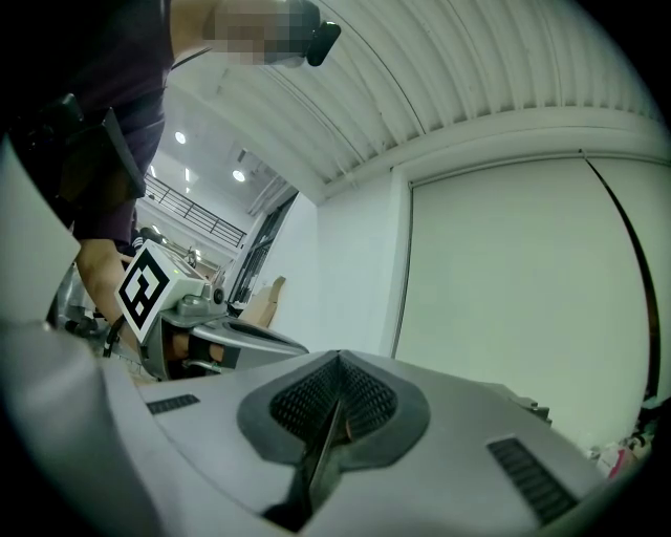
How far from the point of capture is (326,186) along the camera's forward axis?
196.7 cm

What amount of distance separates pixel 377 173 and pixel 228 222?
197.99 inches

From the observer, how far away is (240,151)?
342.2cm

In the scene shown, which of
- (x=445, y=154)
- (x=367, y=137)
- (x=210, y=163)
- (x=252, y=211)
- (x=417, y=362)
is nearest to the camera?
(x=417, y=362)

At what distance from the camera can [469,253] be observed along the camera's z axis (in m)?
0.828

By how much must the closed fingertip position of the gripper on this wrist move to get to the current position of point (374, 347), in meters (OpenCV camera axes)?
(0.208, 0.371, 0.706)

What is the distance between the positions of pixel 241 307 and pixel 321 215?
251.7cm

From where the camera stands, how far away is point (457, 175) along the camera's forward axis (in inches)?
41.76

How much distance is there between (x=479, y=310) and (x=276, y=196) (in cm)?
532.2

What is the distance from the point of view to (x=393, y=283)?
0.934 meters

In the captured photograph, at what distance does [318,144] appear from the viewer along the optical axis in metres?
1.485

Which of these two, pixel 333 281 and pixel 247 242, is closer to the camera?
pixel 333 281

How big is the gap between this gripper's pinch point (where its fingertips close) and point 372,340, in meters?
0.835

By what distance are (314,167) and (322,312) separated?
172.1 centimetres

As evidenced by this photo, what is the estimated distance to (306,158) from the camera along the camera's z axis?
5.465 feet

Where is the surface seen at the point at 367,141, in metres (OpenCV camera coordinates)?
(0.306, -1.352, 1.381)

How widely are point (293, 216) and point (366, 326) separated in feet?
7.887

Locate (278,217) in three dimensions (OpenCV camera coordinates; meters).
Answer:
(-1.754, -1.551, 4.384)

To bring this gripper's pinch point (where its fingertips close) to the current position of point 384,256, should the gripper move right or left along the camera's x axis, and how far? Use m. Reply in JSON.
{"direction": "right", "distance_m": 0.313}

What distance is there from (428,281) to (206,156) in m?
6.269

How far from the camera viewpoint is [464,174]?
1015mm

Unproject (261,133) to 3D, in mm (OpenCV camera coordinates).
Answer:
(-795, -1422, 1258)

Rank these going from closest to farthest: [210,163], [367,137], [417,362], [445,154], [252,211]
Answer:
[417,362]
[445,154]
[367,137]
[210,163]
[252,211]

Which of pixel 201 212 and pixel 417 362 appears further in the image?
pixel 201 212

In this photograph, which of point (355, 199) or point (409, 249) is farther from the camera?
point (355, 199)

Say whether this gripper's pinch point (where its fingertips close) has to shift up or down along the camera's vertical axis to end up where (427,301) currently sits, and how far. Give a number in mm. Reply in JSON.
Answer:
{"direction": "down", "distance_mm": 138}

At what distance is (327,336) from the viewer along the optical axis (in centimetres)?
110.5
